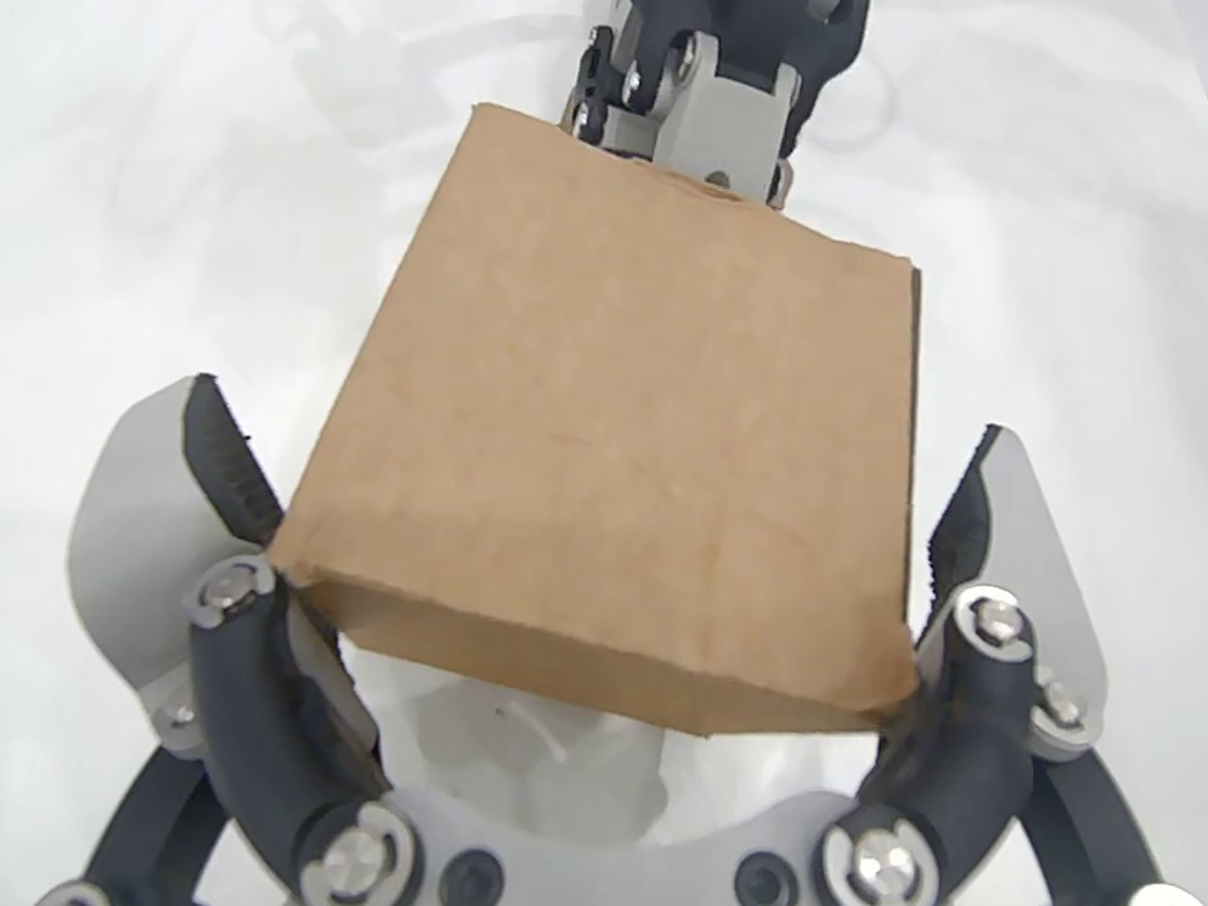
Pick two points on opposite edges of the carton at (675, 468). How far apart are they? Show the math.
Real size: about 8.0 cm
Edges: (361, 350), (908, 556)
Size in the image = sqrt((908 - 361)^2 + (556 - 350)^2) = 585 px
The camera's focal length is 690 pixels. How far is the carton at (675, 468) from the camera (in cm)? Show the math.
Depth = focal length * real size / size in the image = 690 * 8.0 / 585 = 9.4 cm
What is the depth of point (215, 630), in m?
0.074
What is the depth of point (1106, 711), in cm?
18.4
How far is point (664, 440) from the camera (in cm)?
9.4
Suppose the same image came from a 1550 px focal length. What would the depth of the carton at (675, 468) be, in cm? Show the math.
Depth = focal length * real size / size in the image = 1550 * 8.0 / 585 = 21.2 cm
